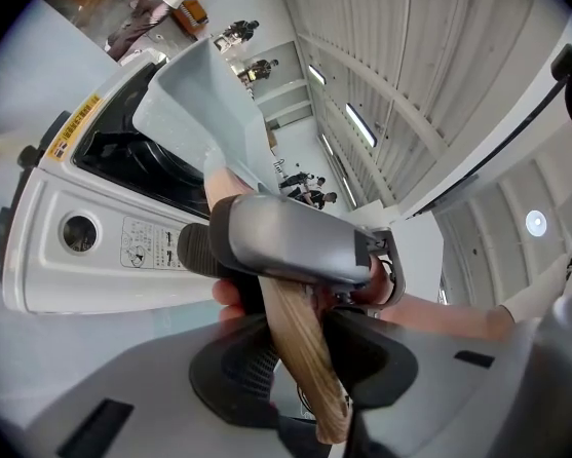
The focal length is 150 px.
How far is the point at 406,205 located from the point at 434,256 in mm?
2052

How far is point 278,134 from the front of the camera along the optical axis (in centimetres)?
560.8

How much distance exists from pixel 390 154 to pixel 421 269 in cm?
276.2

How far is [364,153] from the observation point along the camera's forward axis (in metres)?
3.419

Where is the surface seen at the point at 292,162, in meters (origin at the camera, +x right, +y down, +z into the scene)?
(0.198, -2.445, 5.488)

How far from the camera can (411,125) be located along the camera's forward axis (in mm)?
1382

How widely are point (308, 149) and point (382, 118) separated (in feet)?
11.481

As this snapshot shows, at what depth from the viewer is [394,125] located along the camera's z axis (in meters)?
1.942

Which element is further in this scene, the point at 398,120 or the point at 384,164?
the point at 384,164

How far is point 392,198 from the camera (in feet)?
9.813

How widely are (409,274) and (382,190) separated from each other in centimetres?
211.8

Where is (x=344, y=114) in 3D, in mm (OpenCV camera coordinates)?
(1555, -3235, 3607)

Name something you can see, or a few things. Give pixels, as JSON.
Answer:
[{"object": "wooden handle", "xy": [297, 345]}]

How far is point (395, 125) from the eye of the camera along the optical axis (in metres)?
1.915

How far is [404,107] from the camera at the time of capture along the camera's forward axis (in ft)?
4.468

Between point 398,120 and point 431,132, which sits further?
point 398,120

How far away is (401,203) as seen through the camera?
90.49 inches

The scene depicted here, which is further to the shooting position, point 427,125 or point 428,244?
point 428,244
